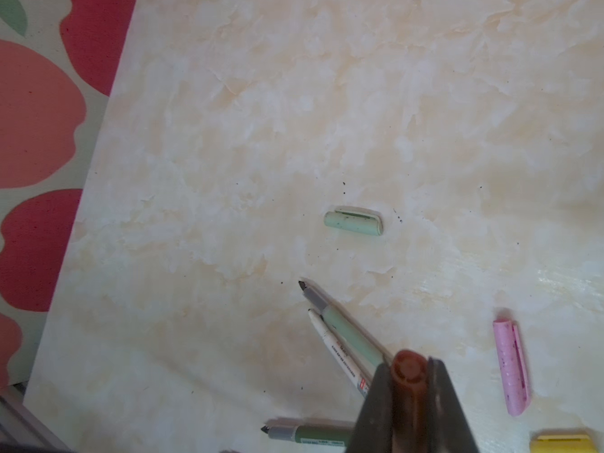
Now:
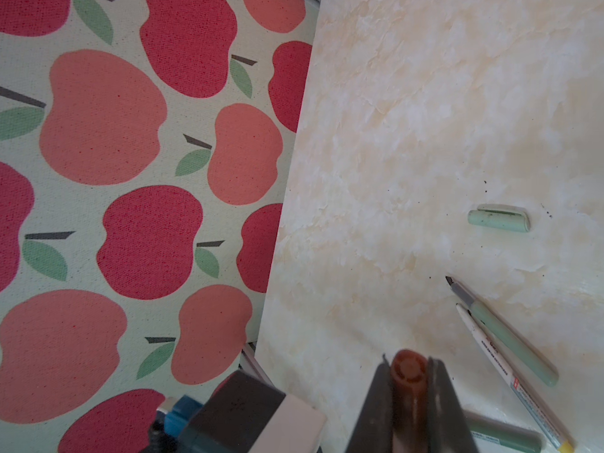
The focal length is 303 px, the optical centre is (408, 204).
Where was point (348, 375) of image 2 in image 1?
[175, 405]
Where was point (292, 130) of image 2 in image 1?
[103, 92]
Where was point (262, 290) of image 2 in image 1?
[43, 308]
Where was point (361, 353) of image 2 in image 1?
[194, 375]
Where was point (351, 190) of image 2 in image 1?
[189, 180]
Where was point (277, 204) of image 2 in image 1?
[74, 191]
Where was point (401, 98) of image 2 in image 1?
[258, 80]
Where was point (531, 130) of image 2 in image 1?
[388, 137]
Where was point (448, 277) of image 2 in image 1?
[301, 282]
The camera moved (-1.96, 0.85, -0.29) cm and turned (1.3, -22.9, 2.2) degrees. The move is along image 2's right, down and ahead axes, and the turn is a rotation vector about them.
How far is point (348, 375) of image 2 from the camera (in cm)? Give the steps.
Same point in image 1: (175, 405)
Lens distortion: small, but non-square pixels can throw off triangulation
Estimated depth: about 39.8 cm
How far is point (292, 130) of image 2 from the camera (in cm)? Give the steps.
Same point in image 1: (103, 92)
Lens distortion: small, but non-square pixels can throw off triangulation
Estimated depth: about 67.3 cm
